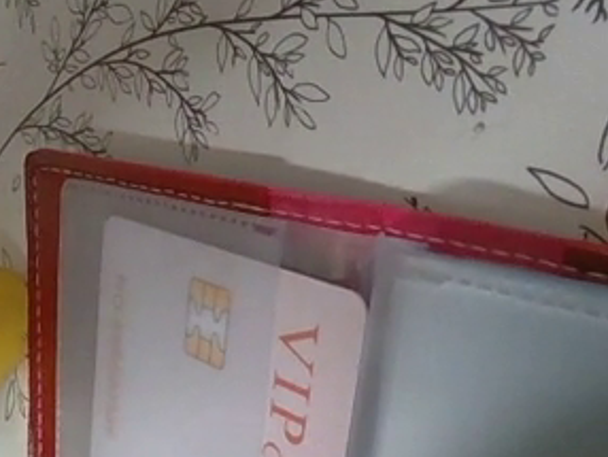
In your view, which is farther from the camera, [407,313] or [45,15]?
[45,15]

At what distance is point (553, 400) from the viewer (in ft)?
0.260

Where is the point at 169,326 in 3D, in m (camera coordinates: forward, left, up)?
(0.124, 0.020, -0.015)

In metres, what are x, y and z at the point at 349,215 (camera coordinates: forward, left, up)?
(0.104, -0.006, 0.001)

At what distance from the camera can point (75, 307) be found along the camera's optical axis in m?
0.144

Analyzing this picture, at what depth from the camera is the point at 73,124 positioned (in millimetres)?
152

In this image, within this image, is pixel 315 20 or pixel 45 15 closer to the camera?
pixel 315 20

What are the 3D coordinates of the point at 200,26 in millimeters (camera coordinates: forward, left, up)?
(127, 15, 29)

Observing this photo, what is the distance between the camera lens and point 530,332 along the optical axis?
0.266 ft

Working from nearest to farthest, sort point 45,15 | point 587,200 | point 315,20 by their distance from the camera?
point 587,200 → point 315,20 → point 45,15

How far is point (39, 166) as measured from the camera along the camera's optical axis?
15.7cm

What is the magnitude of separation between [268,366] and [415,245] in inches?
1.08

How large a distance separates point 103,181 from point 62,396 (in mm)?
40

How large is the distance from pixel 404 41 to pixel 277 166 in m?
0.026

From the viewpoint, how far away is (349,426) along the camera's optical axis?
0.098m

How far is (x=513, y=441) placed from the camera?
0.082m

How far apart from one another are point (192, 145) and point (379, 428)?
2.22 inches

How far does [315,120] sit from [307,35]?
0.036ft

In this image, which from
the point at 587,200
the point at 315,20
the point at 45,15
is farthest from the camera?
the point at 45,15

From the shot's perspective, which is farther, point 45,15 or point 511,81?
point 45,15

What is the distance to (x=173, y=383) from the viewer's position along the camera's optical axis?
12.3 centimetres

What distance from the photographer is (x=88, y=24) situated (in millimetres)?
147
